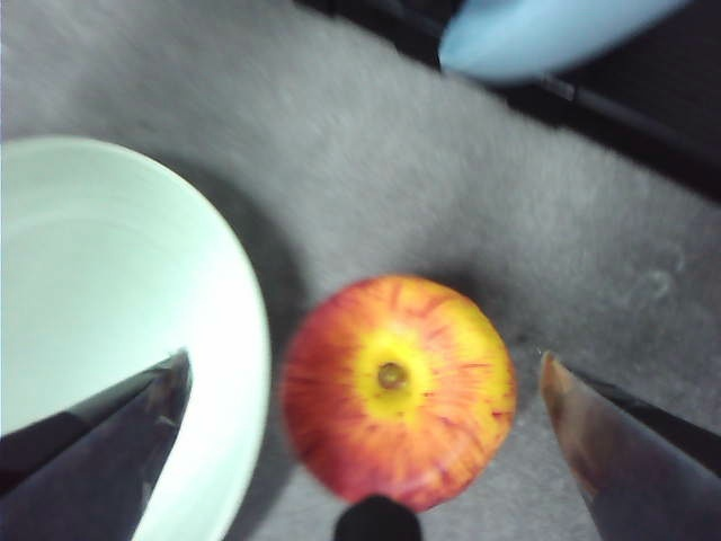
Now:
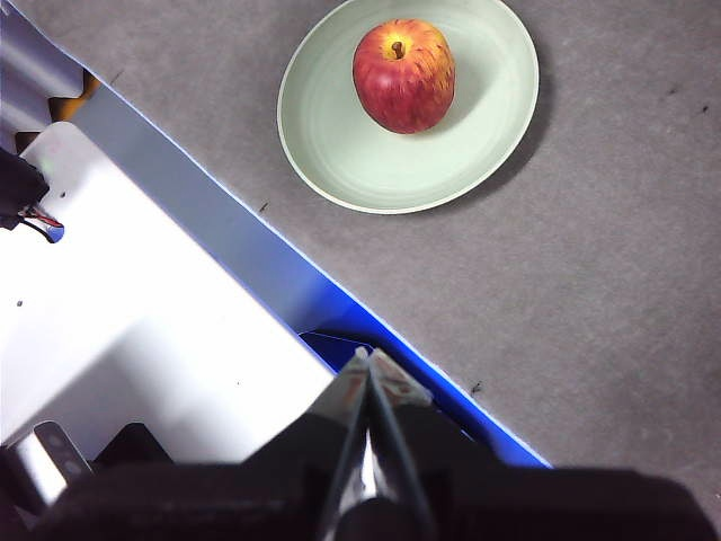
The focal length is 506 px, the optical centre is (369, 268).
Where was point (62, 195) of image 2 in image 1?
out of view
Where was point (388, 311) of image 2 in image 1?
out of view
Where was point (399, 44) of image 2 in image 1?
out of view
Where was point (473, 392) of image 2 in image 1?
out of view
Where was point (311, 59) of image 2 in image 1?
out of view
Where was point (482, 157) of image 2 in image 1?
[194, 501]
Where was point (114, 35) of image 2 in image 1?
out of view
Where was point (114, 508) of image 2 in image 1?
on the gripper
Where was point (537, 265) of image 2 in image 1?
out of view
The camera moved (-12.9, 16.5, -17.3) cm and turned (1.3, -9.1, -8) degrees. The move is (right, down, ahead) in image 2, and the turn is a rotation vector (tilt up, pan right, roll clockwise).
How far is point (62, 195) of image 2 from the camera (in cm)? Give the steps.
Match in image 1: out of view, so can't triangulate
Depth by eye ≈ 46.9 cm
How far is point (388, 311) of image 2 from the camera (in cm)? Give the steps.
Match in image 1: out of view, so can't triangulate
Depth by eye ≈ 36.9 cm
